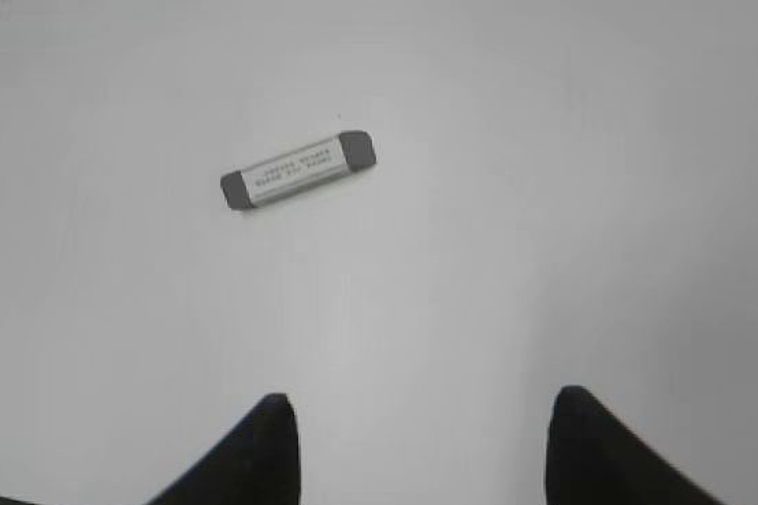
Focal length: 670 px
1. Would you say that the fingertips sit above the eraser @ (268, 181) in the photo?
No.
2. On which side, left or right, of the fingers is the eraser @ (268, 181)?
Left.
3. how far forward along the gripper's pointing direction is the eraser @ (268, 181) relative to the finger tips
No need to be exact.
17 cm more.
